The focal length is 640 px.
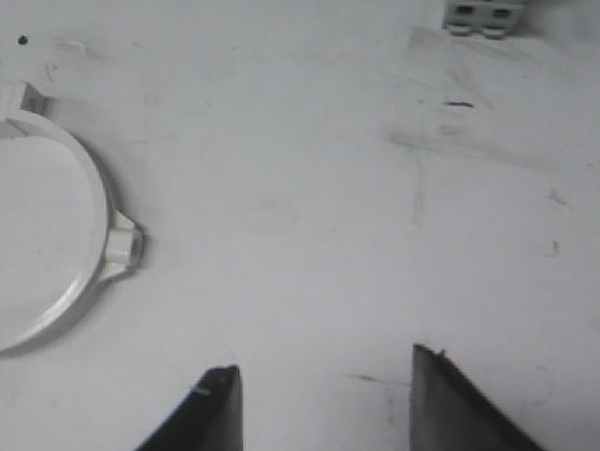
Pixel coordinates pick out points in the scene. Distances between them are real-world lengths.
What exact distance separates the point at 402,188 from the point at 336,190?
3.3 cm

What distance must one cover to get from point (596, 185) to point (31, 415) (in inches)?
11.50

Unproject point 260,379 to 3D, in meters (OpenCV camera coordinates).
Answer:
(-0.018, 0.073, 0.301)

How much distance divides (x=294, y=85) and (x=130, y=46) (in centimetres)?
9.1

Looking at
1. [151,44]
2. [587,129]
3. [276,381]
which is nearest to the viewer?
[276,381]

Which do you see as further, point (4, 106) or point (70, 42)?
point (70, 42)

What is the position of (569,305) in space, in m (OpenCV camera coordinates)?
(0.127, 0.038, 0.300)

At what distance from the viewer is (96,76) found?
0.346m

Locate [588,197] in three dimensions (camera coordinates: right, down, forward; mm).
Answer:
(142, -14, 312)

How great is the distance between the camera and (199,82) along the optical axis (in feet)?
1.118

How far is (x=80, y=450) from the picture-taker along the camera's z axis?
0.981 ft

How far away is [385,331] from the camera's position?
30.3cm

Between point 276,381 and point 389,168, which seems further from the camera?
point 389,168

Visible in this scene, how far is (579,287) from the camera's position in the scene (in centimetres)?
30.2

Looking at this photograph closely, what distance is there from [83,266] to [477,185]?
0.193 m

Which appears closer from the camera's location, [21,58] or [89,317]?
[89,317]

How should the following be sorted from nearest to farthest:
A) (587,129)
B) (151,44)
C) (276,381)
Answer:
(276,381) → (587,129) → (151,44)

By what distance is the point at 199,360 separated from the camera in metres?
0.306

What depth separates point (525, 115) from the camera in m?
0.325

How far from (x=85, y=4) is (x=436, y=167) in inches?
8.23

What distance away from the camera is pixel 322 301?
30.9 cm

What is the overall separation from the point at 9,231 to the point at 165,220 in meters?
0.078

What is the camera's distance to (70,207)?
329 millimetres
